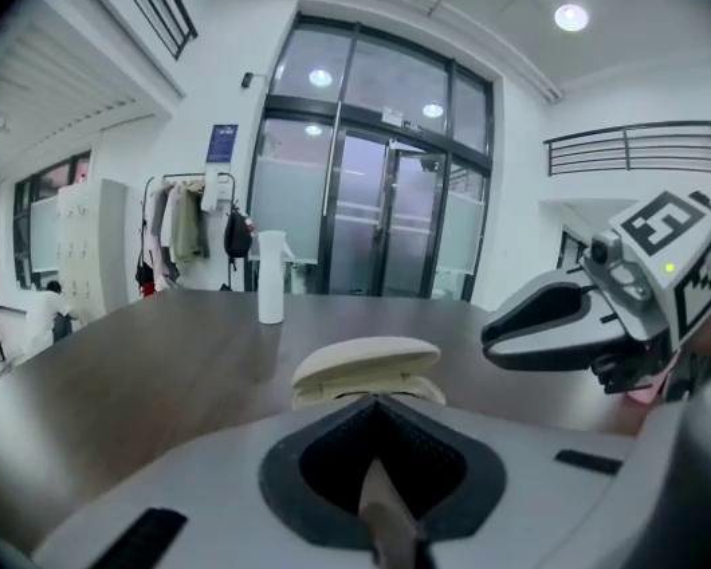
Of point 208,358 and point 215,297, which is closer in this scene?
point 208,358

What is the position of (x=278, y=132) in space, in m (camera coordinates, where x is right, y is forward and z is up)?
(-0.979, 2.137, 1.895)

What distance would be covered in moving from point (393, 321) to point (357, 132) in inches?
106.77

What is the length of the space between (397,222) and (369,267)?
2.417ft

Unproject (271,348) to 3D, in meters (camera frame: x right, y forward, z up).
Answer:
(-0.146, 0.330, -0.109)

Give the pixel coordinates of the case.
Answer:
(365, 361)

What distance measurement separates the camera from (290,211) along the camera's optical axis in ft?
7.86

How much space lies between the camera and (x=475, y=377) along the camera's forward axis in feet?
0.92

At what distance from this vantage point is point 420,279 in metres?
2.93

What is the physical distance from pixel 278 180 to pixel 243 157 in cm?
50.1

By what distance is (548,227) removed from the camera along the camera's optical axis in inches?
113.31

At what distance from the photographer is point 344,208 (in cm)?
248.9

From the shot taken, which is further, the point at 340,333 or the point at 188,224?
the point at 188,224

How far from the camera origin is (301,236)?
248.8 centimetres

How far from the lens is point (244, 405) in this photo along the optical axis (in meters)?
0.20

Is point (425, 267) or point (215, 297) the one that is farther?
point (425, 267)

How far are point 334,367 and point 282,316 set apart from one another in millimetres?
312

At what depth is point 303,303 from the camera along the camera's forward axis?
58.7cm
